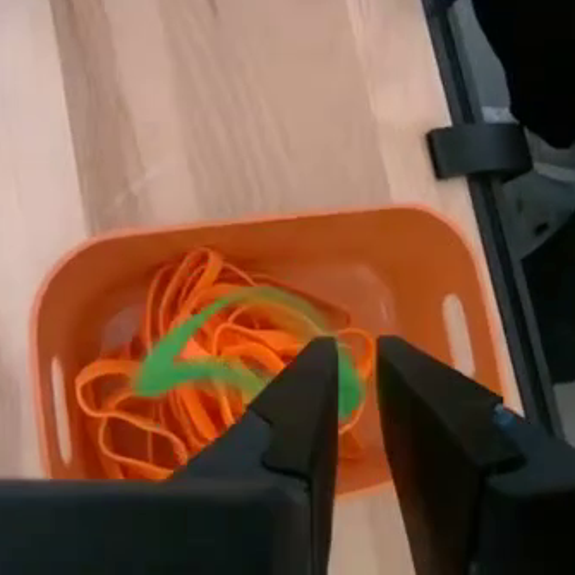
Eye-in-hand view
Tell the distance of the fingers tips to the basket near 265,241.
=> approx. 10.2 cm
